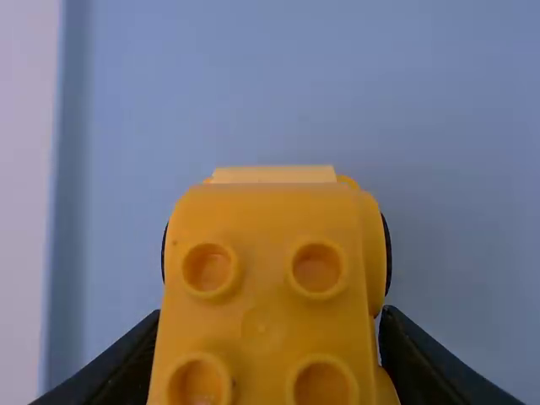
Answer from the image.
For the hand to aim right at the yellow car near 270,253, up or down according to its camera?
up
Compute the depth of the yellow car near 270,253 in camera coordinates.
6.4 centimeters
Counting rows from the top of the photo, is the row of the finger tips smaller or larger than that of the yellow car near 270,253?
larger
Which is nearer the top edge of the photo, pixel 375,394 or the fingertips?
the fingertips
